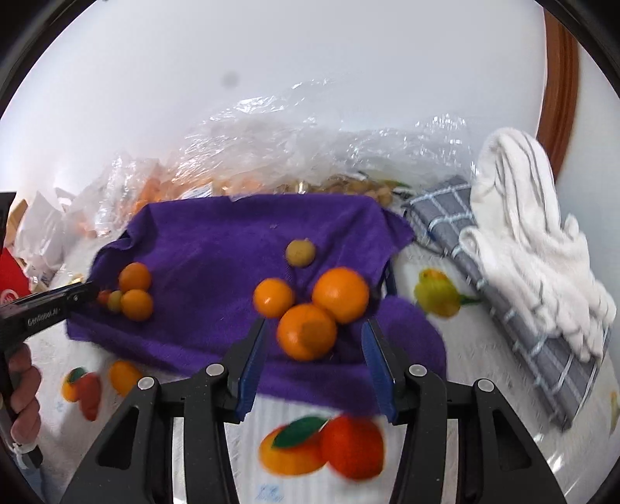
Suppose someone pokes the grey checked cloth at (438,214) so it slides left in the picture; does it go away from the centre or toward the centre of the frame?
toward the centre
In a left-to-right mirrored copy of this picture, which half holds the part of the white towel at (519,245): right or left?
left
Does the white towel at (519,245) appear somewhere other than right of the photo's centre?
no
